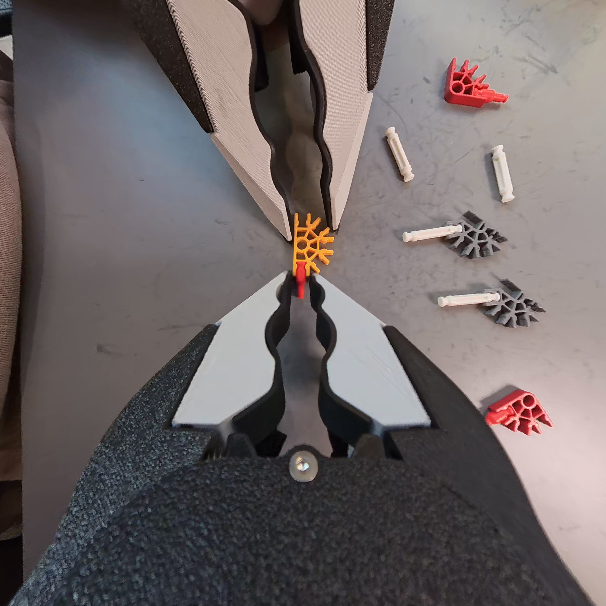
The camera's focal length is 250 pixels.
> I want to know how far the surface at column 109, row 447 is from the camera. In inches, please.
The z-distance from the camera to the surface at column 109, row 447 is 2.3 in.
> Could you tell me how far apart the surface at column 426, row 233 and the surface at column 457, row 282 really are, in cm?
A straight line from the surface at column 426, row 233 to the surface at column 457, row 282 would be 3.6 cm long.
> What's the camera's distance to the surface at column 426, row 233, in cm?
Looking through the camera, the surface at column 426, row 233 is about 15.0 cm away.
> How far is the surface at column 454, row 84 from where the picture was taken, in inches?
From the lens, the surface at column 454, row 84 is about 6.1 in away.
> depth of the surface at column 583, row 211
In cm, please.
The surface at column 583, row 211 appears at a camera distance of 15.4 cm.
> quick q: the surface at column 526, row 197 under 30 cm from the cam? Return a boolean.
True
